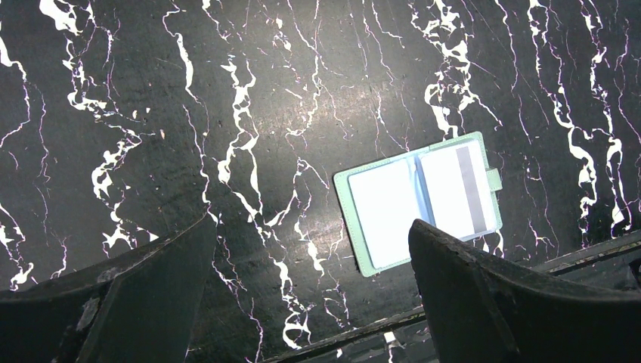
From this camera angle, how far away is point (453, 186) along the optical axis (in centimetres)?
31.7

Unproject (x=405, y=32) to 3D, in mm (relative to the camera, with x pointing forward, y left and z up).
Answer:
(319, -89, 149)

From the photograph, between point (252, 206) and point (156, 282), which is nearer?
point (156, 282)

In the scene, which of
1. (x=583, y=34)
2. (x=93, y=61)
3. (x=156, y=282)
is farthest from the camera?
(x=583, y=34)

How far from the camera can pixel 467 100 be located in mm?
331

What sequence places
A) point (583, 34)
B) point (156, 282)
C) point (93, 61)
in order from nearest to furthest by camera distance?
point (156, 282) < point (93, 61) < point (583, 34)

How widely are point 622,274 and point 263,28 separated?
473 millimetres

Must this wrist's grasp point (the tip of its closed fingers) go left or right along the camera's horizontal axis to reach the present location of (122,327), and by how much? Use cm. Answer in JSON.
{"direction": "left", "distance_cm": 4.4}

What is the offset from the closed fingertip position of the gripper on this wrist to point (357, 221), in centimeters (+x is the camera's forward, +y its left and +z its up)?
(16.9, -4.4, -1.8)

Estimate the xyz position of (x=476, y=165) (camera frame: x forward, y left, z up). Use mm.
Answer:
(318, -159, 19)

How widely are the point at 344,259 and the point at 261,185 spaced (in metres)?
0.11

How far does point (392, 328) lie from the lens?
1.089 feet

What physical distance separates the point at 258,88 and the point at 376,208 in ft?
0.52

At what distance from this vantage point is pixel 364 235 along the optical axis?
319 mm

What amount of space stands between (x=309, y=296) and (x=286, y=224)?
0.07 m

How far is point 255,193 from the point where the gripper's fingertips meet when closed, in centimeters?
16.5

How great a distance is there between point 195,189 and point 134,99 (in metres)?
0.10

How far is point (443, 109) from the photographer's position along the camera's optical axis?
0.33 m

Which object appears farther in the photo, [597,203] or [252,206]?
[597,203]

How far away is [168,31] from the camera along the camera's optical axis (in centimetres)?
28.9

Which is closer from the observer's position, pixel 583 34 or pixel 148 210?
pixel 148 210

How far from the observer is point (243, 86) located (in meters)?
0.30

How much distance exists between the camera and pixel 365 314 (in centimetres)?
32.5

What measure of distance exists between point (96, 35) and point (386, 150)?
28.1cm

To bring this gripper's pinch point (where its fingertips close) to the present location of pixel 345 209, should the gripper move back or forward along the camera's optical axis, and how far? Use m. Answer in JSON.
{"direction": "forward", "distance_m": 0.167}

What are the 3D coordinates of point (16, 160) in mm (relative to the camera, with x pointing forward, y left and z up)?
(276, 255, 21)

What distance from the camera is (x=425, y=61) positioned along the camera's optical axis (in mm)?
324
